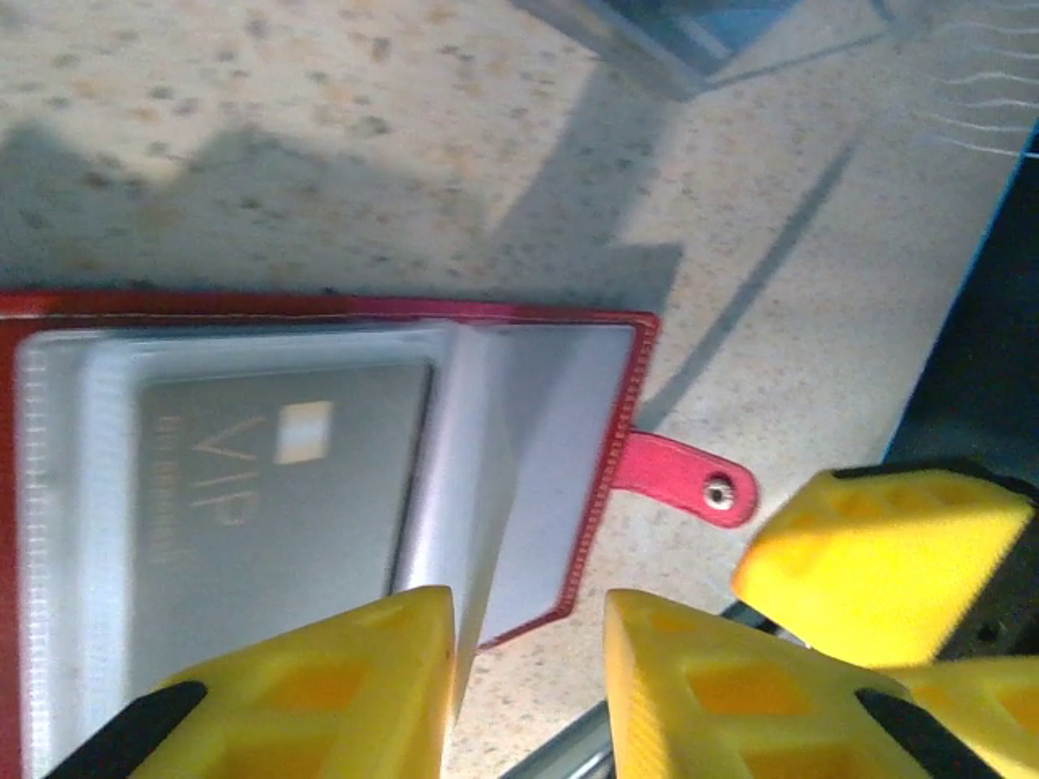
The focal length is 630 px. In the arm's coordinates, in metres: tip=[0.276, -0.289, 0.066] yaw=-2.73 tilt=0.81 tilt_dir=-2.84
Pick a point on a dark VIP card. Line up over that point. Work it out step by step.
Dark VIP card: pixel (276, 474)
Going straight down, the gripper lands at: (360, 483)
Error right in the image: about -0.015 m
Error up in the image: about 0.011 m
Image right, in the arm's axes = (cos(yaw), sin(yaw)) = (cos(-2.73), sin(-2.73)) = (-0.916, -0.400)
Image up, in the arm's axes = (-sin(yaw), cos(yaw)) = (0.400, -0.916)
Move = error right * image right + error up * image up = -0.015 * (-0.916, -0.400) + 0.011 * (0.400, -0.916) = (0.018, -0.004) m
Goal = tip + move = (0.276, -0.289) + (0.018, -0.004) = (0.294, -0.293) m
Distance to move = sqrt(0.018^2 + (-0.004)^2) = 0.018 m
Lined up before the move (within 0.02 m)? 0.018 < 0.02, so yes
